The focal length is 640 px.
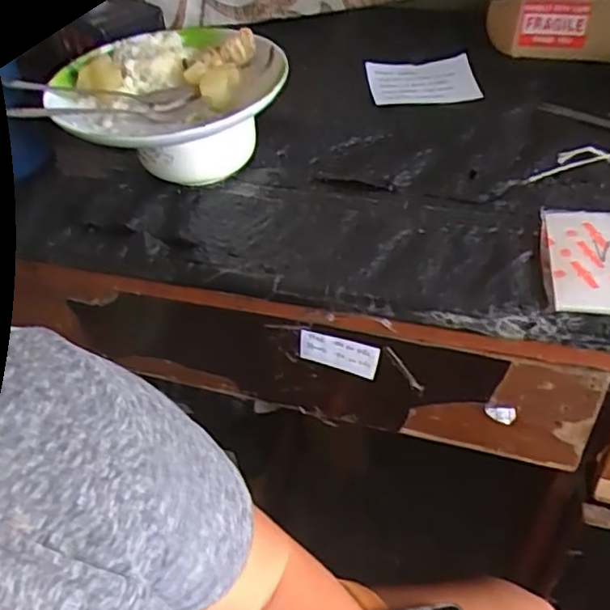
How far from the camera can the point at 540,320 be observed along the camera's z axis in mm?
479

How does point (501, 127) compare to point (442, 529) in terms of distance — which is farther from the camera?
point (442, 529)

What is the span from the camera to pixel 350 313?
1.687 ft

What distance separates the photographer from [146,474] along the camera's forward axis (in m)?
0.269

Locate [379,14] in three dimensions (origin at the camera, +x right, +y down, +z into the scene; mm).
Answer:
(98, -378, 838)

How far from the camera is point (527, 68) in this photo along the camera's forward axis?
2.466 ft

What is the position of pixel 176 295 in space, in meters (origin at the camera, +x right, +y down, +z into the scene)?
(-0.111, -0.008, 0.557)

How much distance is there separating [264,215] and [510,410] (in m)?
0.271

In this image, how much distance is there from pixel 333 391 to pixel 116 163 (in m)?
0.327

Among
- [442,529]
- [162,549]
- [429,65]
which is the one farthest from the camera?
[442,529]

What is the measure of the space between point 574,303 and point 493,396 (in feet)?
0.324

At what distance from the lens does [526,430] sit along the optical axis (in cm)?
53.6

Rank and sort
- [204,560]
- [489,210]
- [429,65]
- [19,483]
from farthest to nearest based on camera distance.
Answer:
[429,65], [489,210], [204,560], [19,483]

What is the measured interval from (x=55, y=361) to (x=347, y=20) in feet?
2.417

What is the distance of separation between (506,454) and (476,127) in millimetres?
321

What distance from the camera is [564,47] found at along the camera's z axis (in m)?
0.762

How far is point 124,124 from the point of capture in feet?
1.905

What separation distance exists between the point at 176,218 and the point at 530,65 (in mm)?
462

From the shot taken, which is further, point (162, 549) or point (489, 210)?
point (489, 210)

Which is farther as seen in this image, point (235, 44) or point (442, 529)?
point (442, 529)

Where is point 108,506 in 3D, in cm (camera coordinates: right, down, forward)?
(-7.5, 7.7, 24.6)

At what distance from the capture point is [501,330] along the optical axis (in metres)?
0.483

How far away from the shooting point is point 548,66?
2.463 ft
